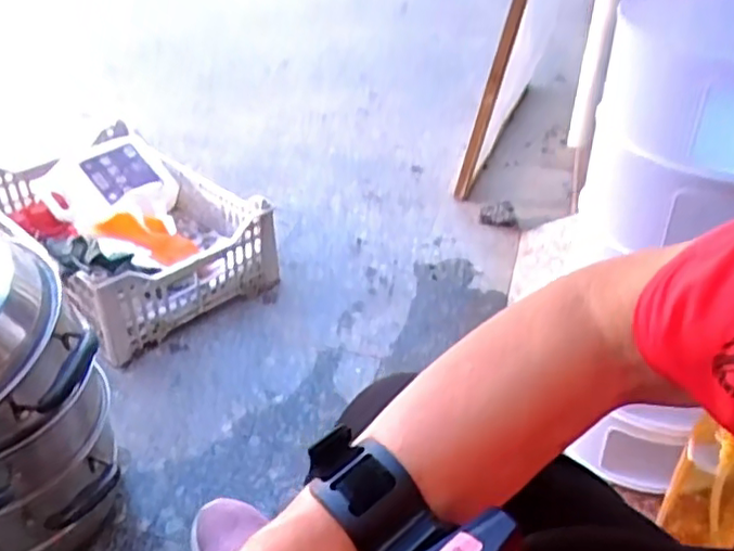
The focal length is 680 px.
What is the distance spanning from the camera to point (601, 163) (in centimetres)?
84.1

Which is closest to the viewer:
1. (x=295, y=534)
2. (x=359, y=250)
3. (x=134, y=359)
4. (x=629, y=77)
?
(x=295, y=534)

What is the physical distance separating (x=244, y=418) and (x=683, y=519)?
0.602 metres

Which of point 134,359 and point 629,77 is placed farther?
point 134,359

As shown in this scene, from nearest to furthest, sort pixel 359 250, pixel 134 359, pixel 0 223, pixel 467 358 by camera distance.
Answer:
pixel 467 358, pixel 134 359, pixel 0 223, pixel 359 250

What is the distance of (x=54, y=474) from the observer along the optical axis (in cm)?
75.8

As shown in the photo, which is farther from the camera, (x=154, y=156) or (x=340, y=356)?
(x=154, y=156)

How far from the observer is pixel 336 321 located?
1.222 meters

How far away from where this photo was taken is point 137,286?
1.068 m

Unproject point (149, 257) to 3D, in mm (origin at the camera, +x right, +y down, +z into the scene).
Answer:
(-382, -31, 1208)

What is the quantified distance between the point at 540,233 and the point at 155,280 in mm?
827

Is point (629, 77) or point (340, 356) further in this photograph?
point (340, 356)

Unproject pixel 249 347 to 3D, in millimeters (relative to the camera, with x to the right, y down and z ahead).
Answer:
(-193, 119, 1134)

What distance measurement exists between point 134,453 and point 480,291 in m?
0.694

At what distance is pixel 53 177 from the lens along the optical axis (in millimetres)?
1303

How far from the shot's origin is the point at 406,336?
118.7 cm

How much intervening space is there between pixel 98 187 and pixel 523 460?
113.3 cm

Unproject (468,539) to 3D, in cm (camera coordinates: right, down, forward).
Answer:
(4.1, 10.7, 27.6)

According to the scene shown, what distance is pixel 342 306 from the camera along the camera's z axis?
1247 mm

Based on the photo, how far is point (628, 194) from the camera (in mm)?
907

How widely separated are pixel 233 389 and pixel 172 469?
16.4 cm

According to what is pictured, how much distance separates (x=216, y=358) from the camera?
111.3cm

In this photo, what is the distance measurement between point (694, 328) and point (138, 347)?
38.13 inches
